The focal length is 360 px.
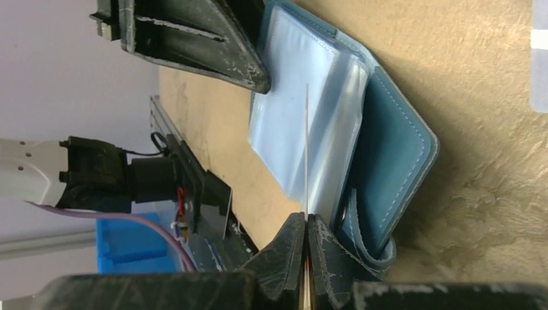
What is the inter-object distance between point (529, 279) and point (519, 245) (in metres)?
0.010

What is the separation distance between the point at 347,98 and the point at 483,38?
0.183ft

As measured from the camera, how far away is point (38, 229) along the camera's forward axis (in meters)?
0.755

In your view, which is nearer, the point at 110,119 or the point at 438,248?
the point at 438,248

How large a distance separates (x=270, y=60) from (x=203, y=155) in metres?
0.263

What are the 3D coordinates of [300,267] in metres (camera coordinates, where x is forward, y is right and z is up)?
(0.089, 0.007, -0.028)

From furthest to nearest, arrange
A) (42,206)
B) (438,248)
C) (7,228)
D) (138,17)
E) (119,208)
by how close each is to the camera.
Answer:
1. (7,228)
2. (119,208)
3. (42,206)
4. (138,17)
5. (438,248)

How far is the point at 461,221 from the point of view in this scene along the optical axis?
124 mm

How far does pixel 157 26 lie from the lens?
22.2 centimetres

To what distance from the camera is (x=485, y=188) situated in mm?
114

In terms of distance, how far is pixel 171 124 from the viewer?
631 mm

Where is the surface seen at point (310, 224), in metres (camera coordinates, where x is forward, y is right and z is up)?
(0.127, 0.013, -0.024)

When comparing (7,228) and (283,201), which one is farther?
(7,228)

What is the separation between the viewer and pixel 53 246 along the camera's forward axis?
2.511 ft

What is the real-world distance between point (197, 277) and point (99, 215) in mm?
498

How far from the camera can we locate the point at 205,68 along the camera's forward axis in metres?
0.220

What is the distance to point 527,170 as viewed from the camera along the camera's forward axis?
0.101 meters

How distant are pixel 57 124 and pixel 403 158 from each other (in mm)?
750

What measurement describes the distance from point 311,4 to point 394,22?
0.072 metres

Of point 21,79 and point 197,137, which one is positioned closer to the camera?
point 197,137

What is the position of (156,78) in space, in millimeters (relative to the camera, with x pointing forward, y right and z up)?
(766, -235, 154)

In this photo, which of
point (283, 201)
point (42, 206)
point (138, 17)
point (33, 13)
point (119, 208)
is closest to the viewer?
point (138, 17)

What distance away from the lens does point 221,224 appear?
379 mm
